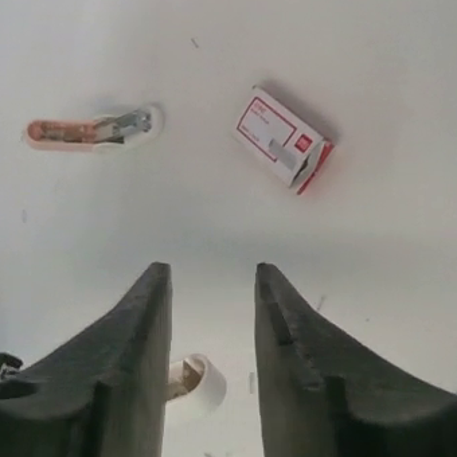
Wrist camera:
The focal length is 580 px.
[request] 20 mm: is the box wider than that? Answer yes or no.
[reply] Yes
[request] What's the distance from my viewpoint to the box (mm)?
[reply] 366
